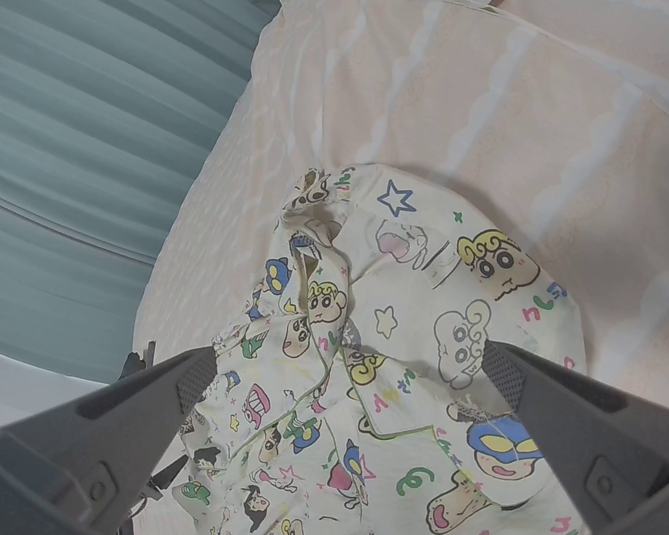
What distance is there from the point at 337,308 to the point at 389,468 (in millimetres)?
118

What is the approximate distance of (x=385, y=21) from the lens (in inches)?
7.24

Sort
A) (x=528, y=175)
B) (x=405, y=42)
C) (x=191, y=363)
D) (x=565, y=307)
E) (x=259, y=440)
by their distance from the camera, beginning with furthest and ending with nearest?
(x=259, y=440)
(x=405, y=42)
(x=528, y=175)
(x=565, y=307)
(x=191, y=363)

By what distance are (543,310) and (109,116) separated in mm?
1670

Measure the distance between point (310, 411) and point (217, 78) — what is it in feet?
4.897

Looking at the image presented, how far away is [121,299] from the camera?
68.51 inches

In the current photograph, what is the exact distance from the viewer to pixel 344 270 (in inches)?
8.95

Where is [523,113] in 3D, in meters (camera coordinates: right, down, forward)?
(0.120, -0.091, 0.139)

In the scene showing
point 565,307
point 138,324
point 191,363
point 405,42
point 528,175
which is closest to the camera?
point 191,363

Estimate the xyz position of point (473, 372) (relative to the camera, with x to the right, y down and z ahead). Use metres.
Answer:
(0.076, 0.061, 0.148)

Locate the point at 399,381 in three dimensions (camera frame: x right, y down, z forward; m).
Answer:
(0.040, 0.073, 0.175)

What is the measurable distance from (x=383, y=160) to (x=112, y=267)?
77.33 inches

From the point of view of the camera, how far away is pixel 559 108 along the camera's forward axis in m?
0.121

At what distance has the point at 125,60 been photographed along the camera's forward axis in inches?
35.35

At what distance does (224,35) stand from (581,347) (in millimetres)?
1606

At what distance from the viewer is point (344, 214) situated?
0.219m

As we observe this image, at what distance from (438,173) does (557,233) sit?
0.093 m

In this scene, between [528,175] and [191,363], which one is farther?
[528,175]

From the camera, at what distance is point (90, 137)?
104.7 centimetres

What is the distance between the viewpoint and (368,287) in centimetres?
21.4

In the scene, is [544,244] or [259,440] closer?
[544,244]

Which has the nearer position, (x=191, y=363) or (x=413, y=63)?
(x=191, y=363)

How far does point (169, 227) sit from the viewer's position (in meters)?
1.549
